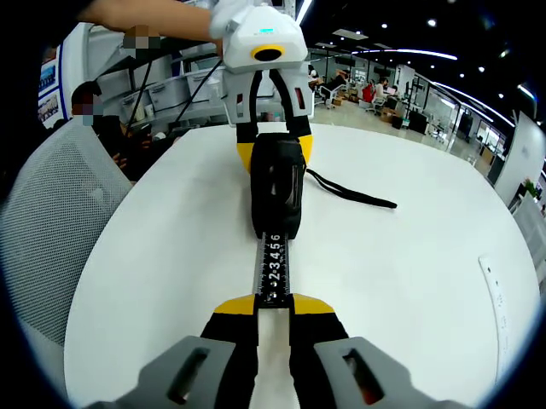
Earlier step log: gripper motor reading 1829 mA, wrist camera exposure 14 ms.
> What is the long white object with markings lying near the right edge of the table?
It looks like a white ruler.
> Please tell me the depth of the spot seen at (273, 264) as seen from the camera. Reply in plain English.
The range from the camera to the spot seen at (273, 264) is 13.7 centimetres.
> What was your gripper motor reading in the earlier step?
1829 mA
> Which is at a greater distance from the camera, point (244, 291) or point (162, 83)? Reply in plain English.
Comparing how far point (244, 291) and point (162, 83) are from the camera, the farther is point (162, 83).
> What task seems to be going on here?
Two grippers seem to be pulling out a tape measure over a white table.
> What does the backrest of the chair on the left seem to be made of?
It seems to be made of grey mesh.
